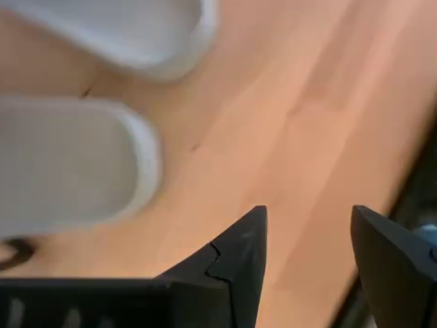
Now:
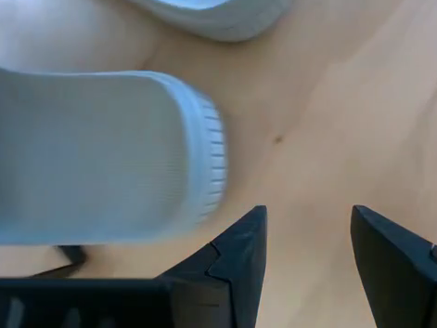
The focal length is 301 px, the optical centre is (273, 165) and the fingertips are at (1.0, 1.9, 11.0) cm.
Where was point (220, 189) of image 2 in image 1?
[154, 186]
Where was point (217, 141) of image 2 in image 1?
[154, 152]
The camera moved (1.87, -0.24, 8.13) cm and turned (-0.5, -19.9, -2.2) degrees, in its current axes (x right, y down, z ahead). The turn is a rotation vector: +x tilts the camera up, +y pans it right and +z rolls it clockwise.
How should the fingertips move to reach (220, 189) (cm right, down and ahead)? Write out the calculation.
In image 1: (154, 186)
Lens distortion: small
Without the rotation = (154, 186) rotated by (0.5, 19.9, 2.2) degrees = (264, 180)
Shift in x = 264 - 220 = 44 px
Pixels from centre = 264 - 273 = -9 px
Depth = (focal length * move right - pixels from centre * move ahead) / shift = (301 * 1.87 - (-9) * 8.13) / 44 = (562.87 - (-73.17)) / 44 = 636.04 / 44 = 14.5 cm
Right of the camera = (x - centre x) * depth / focal length = (220 - 273) * 14.5 / 301 = -2.6 cm
Down from the camera = (y - centre y) * depth / focal length = (189 - 165) * 14.5 / 301 = 1.2 cm
Offset = (right, down, depth) - fingertips = (-2.6, 1.2, 14.5) - (1.0, 1.9, 11.0) = (-3.6, -0.7, 3.5) cm
Is that point where the fingertips would close? no
